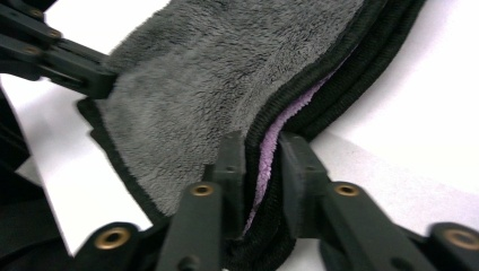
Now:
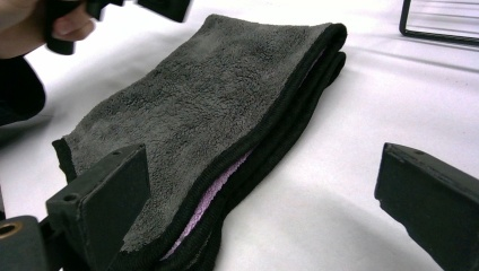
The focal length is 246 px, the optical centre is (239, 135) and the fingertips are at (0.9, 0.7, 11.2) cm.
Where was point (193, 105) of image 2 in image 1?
[241, 46]
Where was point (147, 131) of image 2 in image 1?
[188, 83]
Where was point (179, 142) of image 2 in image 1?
[234, 95]
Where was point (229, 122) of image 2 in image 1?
[289, 52]
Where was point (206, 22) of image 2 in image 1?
out of view
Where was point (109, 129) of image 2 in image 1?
[135, 83]
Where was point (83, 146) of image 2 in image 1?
[112, 106]
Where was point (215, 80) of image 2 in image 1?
[265, 11]
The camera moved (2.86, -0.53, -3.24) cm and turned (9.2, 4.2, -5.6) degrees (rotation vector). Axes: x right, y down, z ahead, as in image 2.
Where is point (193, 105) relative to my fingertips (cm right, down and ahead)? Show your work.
In image 1: (241, 46)
Lens distortion: small
With the camera's turn undone = (241, 46) rotated by (-9.2, -4.2, 5.6) degrees = (230, 88)
Shift in x = 230 − 193 = 37 px
Pixels from centre = 230 − 239 = -9 px
Depth = (focal length × move right − pixels from centre × move ahead) / shift = (246 × 2.86 − (-9) × (-3.24)) / 37 = (703.56 − 29.16) / 37 = 674.4 / 37 = 18.2 cm
Right of the camera = (x − centre x) × depth / focal length = (193 − 239) × 18.2 / 246 = -3.4 cm
Down from the camera = (y − centre y) × depth / focal length = (105 − 135) × 18.2 / 246 = -2.2 cm
From the fingertips = (right, down, depth) − fingertips = (-3.4, -2.2, 18.2) − (0.9, 0.7, 11.2) = (-4.3, -2.9, 7.0) cm
Between the fingers? no
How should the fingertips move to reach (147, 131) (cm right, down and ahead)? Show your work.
In image 1: (188, 83)
Lens distortion: small
With the camera's turn undone = (188, 83) rotated by (-9.2, -4.2, 5.6) degrees = (174, 117)
Shift in x = 174 − 147 = 27 px
Pixels from centre = 174 − 239 = -65 px
Depth = (focal length × move right − pixels from centre × move ahead) / shift = (246 × 2.86 − (-65) × (-3.24)) / 27 = (703.56 − 210.6) / 27 = 492.96 / 27 = 18.3 cm
Right of the camera = (x − centre x) × depth / focal length = (147 − 239) × 18.3 / 246 = -6.8 cm
Down from the camera = (y − centre y) × depth / focal length = (131 − 135) × 18.3 / 246 = -0.3 cm
From the fingertips = (right, down, depth) − fingertips = (-6.8, -0.3, 18.3) − (0.9, 0.7, 11.2) = (-7.7, -1.0, 7.1) cm
Between the fingers? no
